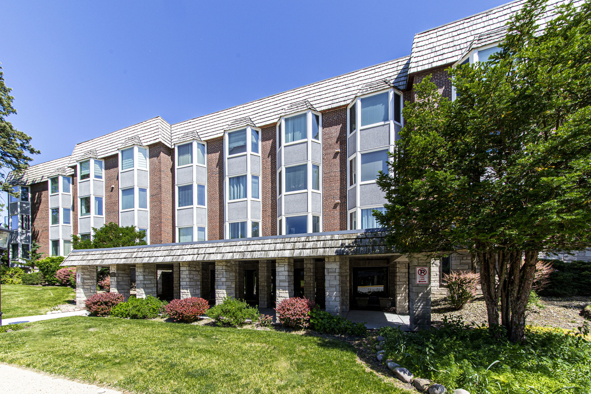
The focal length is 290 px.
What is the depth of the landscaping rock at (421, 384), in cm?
536.7
